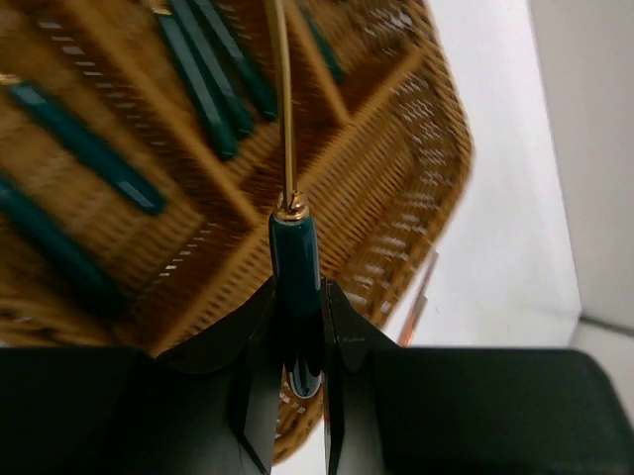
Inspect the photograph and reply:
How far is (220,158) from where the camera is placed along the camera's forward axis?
0.231m

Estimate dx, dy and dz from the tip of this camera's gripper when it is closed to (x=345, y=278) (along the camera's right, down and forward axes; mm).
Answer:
(28, 13, 161)

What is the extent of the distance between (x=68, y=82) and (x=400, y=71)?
0.616ft

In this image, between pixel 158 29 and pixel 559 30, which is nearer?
pixel 158 29

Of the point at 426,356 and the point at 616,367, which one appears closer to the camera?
the point at 426,356

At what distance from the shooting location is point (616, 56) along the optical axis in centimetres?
46.8

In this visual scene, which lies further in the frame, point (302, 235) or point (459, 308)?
point (459, 308)

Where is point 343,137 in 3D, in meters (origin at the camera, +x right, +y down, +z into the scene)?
(0.015, -0.061, 0.227)

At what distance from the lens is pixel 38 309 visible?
0.462 ft

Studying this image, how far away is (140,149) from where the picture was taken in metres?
0.205

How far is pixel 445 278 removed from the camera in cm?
45.0

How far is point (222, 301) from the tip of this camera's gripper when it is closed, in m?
0.059

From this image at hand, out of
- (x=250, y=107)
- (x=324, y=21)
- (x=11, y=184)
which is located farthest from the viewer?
(x=324, y=21)

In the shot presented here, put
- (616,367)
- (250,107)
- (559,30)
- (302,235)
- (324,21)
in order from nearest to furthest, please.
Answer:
(302,235) → (250,107) → (324,21) → (559,30) → (616,367)

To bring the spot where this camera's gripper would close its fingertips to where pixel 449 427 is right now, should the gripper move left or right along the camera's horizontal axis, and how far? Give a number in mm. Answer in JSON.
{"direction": "right", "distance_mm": 16}

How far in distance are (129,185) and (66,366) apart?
18.6 cm

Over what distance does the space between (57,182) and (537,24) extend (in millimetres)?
567

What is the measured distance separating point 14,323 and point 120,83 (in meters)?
0.100

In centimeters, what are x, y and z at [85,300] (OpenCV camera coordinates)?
(-11.7, 3.0, 19.6)

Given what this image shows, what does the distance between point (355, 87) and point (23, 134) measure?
0.623 ft

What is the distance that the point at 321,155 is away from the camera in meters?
0.221

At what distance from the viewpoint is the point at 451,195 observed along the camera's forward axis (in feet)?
1.044

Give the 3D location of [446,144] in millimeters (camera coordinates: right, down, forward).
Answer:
(108, -80, 324)

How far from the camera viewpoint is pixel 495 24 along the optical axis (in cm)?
43.5

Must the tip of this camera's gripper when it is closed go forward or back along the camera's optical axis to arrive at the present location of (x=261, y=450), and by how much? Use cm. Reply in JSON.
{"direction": "back", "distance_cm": 5.3}

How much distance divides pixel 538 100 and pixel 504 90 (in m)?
0.106

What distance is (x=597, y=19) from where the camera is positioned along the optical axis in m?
0.451
